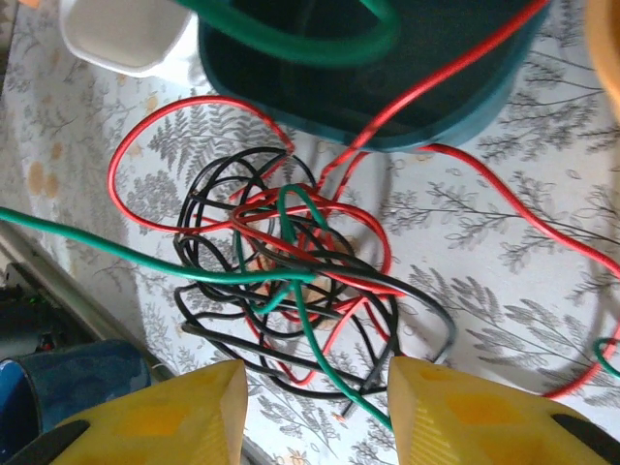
depth reading for the teal tub at column 436, row 96 (mm) = 196
vertical aim offset for the teal tub at column 436, row 96, gripper frame (mm; use signs: + is down) = -53
the teal tub at column 436, row 96 left-right offset (mm; count right as positive) = +64
